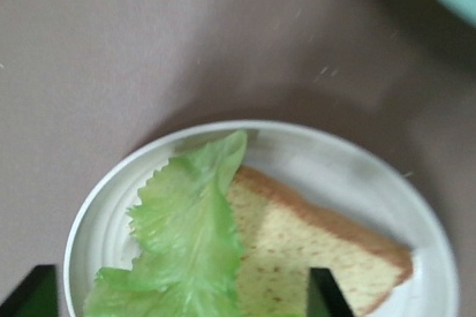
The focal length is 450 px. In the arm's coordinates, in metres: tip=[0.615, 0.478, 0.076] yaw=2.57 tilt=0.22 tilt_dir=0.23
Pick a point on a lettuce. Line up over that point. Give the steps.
Lettuce: at (184, 288)
Going straight down, the gripper lands at: (208, 220)
Gap right in the picture ≈ -0.010 m
Gap up in the picture ≈ -0.034 m
Picture right, in the arm's axes = (cos(yaw), sin(yaw)) = (cos(2.57), sin(2.57)) = (-0.841, 0.541)
Picture up, in the arm's axes = (-sin(yaw), cos(yaw)) = (-0.541, -0.841)
Move = gap right * picture right + gap up * picture up = -0.010 * (-0.841, 0.541) + (-0.034) * (-0.541, -0.841) = (0.027, 0.023) m
Goal = tip + move = (0.615, 0.478) + (0.027, 0.023) = (0.642, 0.501) m
Length of the move = sqrt(0.027^2 + 0.023^2) = 0.035 m
Lined up before the move (within 0.02 m)? 0.035 >= 0.02, so no
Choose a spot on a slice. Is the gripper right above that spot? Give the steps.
Slice: at (306, 254)
Going straight down, the gripper lands at: (208, 220)
Gap right in the picture ≈ 0.047 m
Gap up in the picture ≈ -0.025 m
Picture right, in the arm's axes = (cos(yaw), sin(yaw)) = (cos(2.57), sin(2.57)) = (-0.841, 0.541)
Picture up, in the arm's axes = (-sin(yaw), cos(yaw)) = (-0.541, -0.841)
Move = gap right * picture right + gap up * picture up = 0.047 * (-0.841, 0.541) + (-0.025) * (-0.541, -0.841) = (-0.026, 0.046) m
Goal = tip + move = (0.615, 0.478) + (-0.026, 0.046) = (0.589, 0.524) m
Length of the move = sqrt((-0.026)^2 + 0.046^2) = 0.053 m
Lined up (within 0.02 m)? 0.053 >= 0.02, so no
